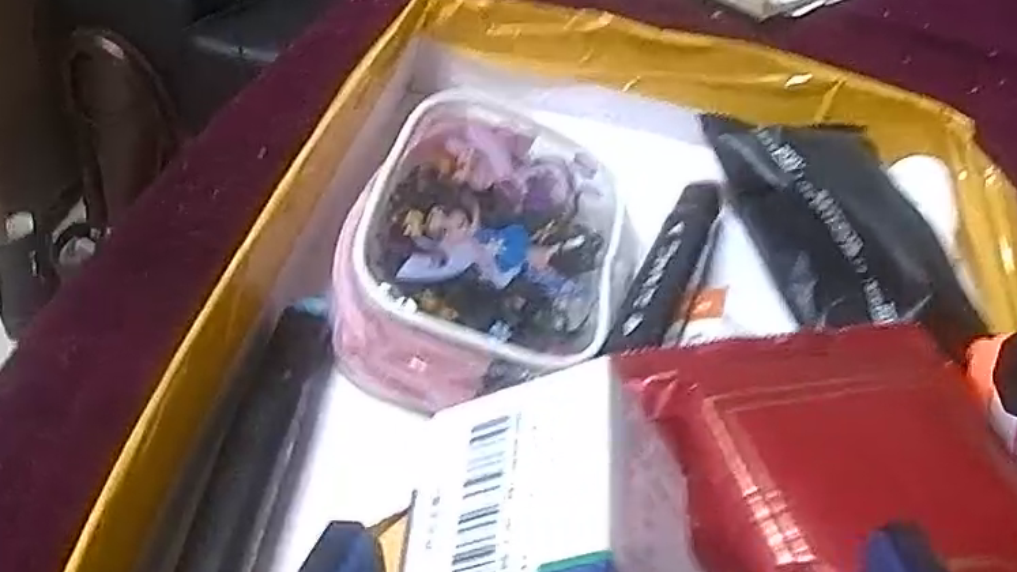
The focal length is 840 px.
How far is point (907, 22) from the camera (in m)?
0.480
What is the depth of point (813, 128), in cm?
29.6
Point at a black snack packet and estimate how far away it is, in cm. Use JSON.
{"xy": [848, 252], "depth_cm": 23.5}
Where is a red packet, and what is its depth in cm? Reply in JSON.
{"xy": [812, 443], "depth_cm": 15.0}
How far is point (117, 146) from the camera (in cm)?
113.1
